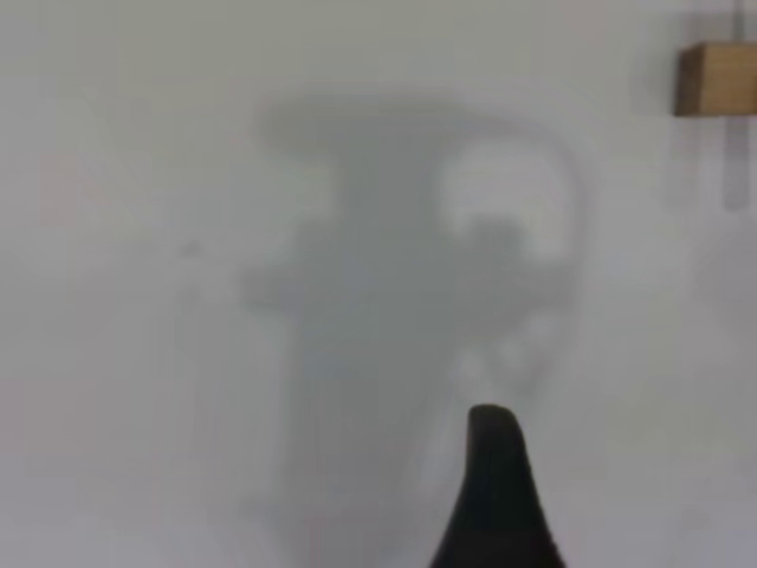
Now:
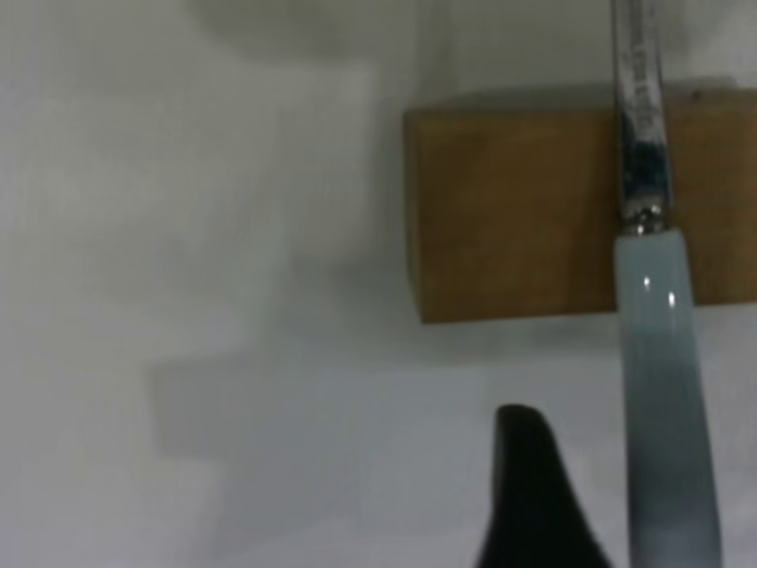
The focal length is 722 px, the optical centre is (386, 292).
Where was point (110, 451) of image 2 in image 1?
[518, 216]
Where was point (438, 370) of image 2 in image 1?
[673, 188]
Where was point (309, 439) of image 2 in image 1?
[609, 218]
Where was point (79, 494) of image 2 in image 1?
[500, 236]
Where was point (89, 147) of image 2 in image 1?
[537, 77]
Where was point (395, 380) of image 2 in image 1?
[653, 191]
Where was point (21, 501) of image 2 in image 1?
[474, 238]
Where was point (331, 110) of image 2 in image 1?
[640, 66]
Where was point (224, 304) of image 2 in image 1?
[580, 149]
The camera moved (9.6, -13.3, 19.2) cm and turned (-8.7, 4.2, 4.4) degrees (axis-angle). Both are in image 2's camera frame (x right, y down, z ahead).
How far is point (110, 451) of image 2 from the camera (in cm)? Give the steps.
Same point in image 1: (518, 216)
Lens distortion: small
Without the rotation = (518, 216) rotated by (8.7, -4.2, -4.4) degrees = (456, 96)
Shift in y = 96 − 451 = -355 px
Pixels from centre = 96 − 292 = -196 px
Depth = (focal length × move down − pixels from centre × move ahead) / shift = (722 × (-13.3) − (-196) × 19.2) / (-355) = (-9602.6 − (-3763.2)) / (-355) = -5839.4 / (-355) = 16.4 cm
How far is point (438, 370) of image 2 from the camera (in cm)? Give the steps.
Same point in image 1: (673, 188)
Lens distortion: small
Without the rotation = (673, 188) rotated by (8.7, -4.2, -4.4) degrees = (609, 57)
Shift in y = 57 − 370 = -313 px
Pixels from centre = 57 − 292 = -235 px
Depth = (focal length × move down − pixels from centre × move ahead) / shift = (722 × (-13.3) − (-235) × 19.2) / (-313) = (-9602.6 − (-4512)) / (-313) = -5090.6 / (-313) = 16.3 cm
